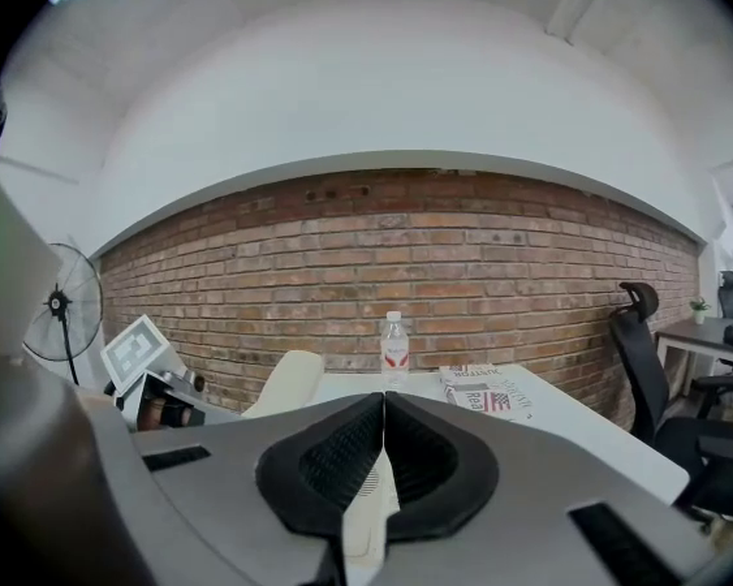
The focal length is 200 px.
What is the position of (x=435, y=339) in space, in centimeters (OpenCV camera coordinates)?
(22.5, 15.2, 61.2)

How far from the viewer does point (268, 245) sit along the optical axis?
696 mm

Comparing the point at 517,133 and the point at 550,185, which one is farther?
the point at 550,185

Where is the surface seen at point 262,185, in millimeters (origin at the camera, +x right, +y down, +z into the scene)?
(-425, -432, 701)

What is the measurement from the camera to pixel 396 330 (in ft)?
1.419

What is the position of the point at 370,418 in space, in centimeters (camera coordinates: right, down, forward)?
(0.1, 6.4, 9.0)

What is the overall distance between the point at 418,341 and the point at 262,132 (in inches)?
35.39

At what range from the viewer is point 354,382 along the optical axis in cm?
58.4

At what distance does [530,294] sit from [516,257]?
0.478 feet

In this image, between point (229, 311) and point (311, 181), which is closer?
point (311, 181)

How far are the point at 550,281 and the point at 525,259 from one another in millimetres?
137

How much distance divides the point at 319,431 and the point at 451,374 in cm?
53.9

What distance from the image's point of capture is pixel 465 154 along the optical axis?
0.472m

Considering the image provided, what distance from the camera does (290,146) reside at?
52.7cm

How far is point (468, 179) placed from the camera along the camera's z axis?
1.947 ft

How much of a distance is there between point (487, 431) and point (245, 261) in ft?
2.802

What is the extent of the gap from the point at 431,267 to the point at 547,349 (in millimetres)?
552

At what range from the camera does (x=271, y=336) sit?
695mm

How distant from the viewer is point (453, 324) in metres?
0.604

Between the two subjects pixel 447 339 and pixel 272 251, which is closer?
pixel 447 339

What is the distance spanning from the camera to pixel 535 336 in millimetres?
558
